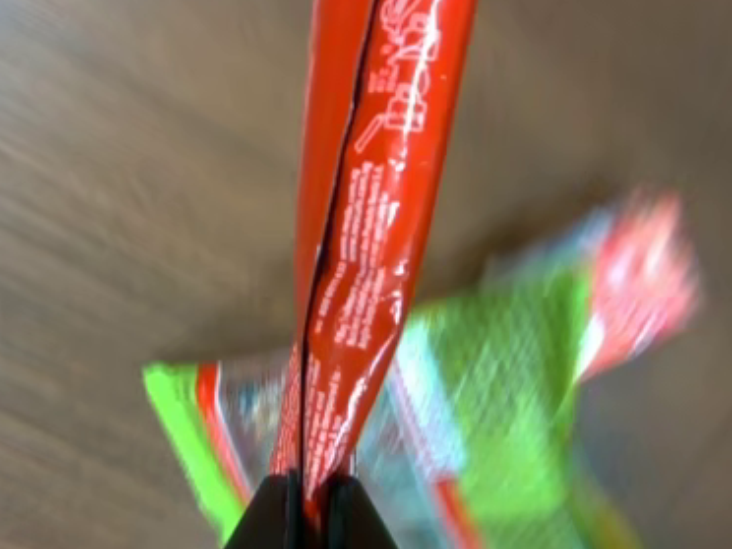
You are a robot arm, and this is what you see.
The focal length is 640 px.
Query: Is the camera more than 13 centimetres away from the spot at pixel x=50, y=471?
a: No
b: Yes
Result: b
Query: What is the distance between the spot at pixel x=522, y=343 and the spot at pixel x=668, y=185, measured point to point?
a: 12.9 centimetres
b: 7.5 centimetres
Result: a
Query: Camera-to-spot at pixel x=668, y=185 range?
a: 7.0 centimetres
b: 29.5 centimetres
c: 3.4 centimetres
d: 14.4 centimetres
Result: b
